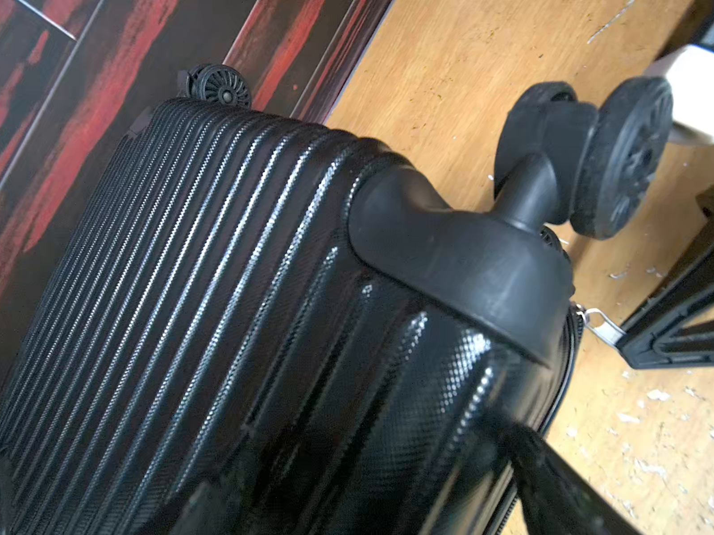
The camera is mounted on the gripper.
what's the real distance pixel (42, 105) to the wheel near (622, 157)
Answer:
About 466 mm
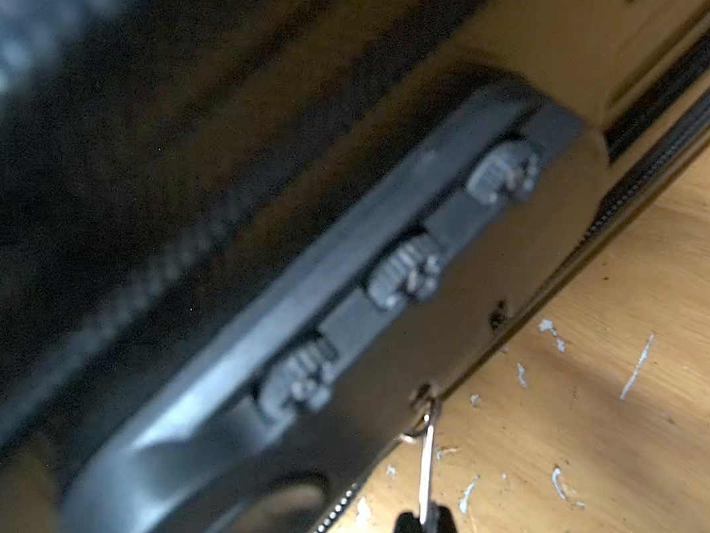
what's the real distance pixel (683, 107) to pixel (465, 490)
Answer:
About 151 mm
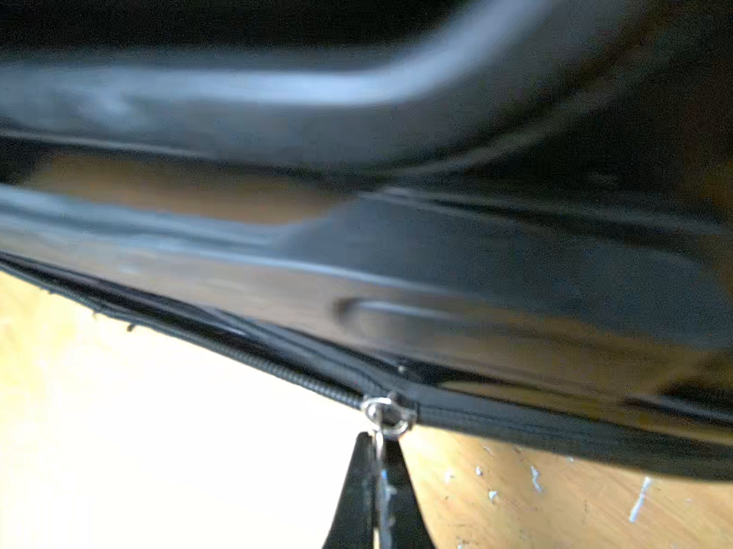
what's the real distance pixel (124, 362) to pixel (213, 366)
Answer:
About 69 mm
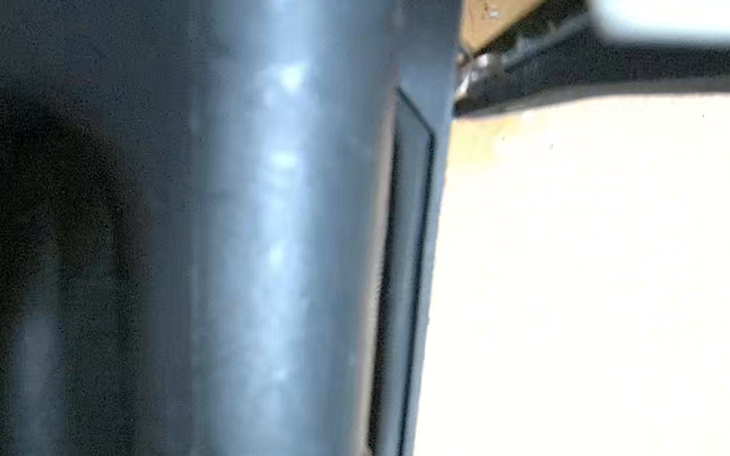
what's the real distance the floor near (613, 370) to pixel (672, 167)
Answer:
About 83 mm
